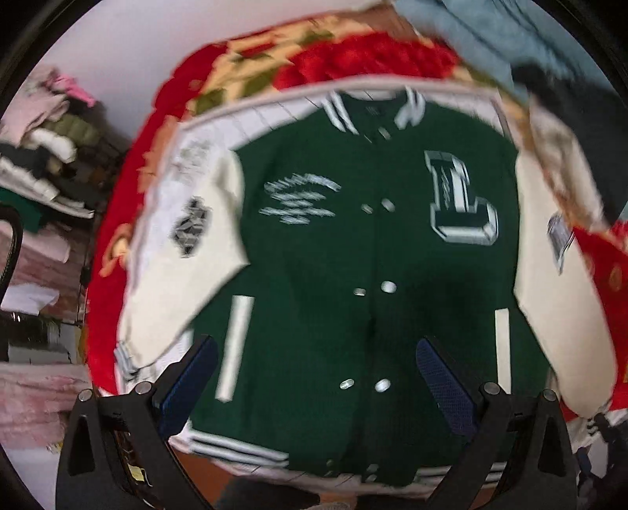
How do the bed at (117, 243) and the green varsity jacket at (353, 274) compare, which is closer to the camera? The green varsity jacket.
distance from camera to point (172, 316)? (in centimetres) 36.9 cm.
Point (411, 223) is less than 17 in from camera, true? Yep.
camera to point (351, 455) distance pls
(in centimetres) 24.6 cm.
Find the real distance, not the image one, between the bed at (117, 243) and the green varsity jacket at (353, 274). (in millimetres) 589 mm.
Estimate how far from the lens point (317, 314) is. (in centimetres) 31.3 cm.
